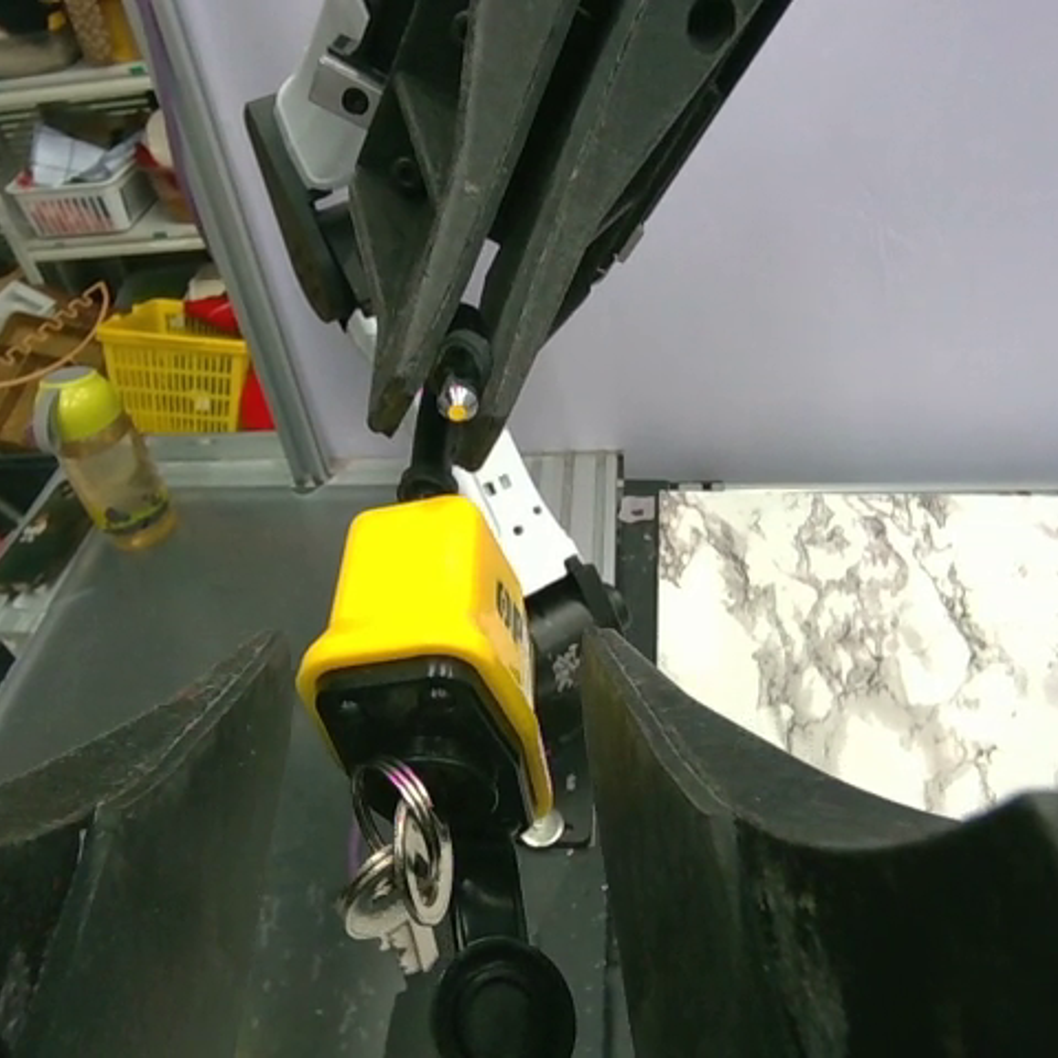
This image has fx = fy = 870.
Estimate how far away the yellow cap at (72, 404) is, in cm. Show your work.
Physical span ≈ 6.6 cm
Endpoints: (36, 404), (122, 404)
Span in the image = 122 - 36 = 86 px
Depth = focal length * physical span / span in the image = 870 * 6.6 / 86 = 66.8 cm
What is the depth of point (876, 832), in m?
0.065
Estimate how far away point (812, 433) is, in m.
0.770
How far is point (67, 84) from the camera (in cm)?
191.6
